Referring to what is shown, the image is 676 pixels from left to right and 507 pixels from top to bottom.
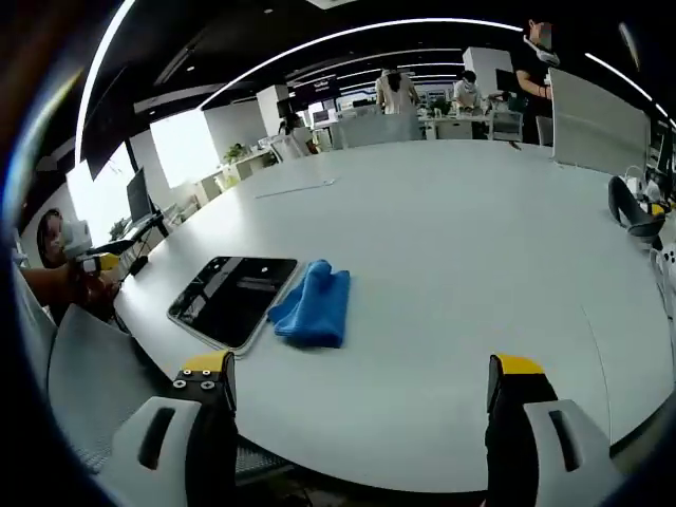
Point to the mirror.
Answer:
(235,297)

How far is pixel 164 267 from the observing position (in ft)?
1.312

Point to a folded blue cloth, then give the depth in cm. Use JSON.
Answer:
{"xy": [314, 301], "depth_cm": 21.1}

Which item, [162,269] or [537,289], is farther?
[162,269]

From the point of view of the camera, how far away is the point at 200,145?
3.404 m

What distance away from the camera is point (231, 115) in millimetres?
3831

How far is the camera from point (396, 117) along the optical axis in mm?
1056

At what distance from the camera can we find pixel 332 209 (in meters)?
0.407

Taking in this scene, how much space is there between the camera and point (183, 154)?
3127 mm

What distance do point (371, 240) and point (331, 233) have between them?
6.7cm

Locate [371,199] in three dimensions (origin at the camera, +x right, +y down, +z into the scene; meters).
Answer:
(0.041, -0.110, 0.411)

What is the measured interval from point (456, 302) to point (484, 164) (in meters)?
0.490

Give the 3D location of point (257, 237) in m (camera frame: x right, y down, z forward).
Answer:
(-0.169, -0.037, 0.383)

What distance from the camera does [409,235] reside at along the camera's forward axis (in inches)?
11.67

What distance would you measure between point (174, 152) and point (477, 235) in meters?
4.879

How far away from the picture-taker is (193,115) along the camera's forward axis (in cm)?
304.1

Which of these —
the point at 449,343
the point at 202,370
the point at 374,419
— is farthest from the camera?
the point at 449,343

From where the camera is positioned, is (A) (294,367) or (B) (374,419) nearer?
(B) (374,419)

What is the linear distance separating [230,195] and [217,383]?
0.797 metres
